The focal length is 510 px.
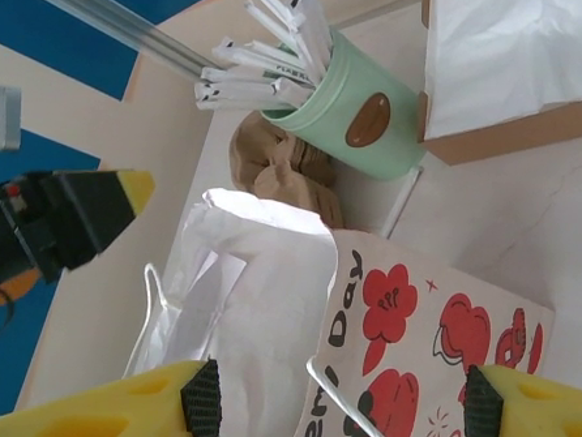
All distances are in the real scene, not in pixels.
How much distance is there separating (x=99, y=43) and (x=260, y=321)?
702 millimetres

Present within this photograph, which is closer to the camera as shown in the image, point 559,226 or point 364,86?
point 559,226

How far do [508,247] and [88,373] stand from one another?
72.0cm

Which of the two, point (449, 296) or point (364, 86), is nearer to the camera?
point (449, 296)

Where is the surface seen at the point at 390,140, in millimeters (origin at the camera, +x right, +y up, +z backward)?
(99, 78, -500)

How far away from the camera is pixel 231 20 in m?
0.822

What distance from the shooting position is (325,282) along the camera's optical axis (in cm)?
37.2

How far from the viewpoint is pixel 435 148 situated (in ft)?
1.549

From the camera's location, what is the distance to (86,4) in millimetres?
850

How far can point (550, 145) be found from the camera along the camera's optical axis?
1.397 ft

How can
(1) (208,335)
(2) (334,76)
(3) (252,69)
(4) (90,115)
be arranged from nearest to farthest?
(1) (208,335), (2) (334,76), (3) (252,69), (4) (90,115)

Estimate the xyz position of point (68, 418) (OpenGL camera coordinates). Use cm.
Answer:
(-3.0, -2.7, -7.3)

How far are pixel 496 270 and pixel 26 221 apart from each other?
0.360 metres

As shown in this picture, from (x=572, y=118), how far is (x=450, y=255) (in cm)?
15.9

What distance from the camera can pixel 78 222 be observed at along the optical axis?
0.357m

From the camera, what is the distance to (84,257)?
1.182ft

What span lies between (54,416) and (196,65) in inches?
38.04

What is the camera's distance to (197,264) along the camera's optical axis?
1.022 ft

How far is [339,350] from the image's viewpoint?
22.2 centimetres

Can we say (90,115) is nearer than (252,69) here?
No

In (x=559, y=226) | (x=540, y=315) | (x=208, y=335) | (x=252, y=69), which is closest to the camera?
(x=208, y=335)

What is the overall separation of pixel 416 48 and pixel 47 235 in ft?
1.457

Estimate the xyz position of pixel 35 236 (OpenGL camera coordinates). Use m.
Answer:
(-0.163, -0.011, -0.344)
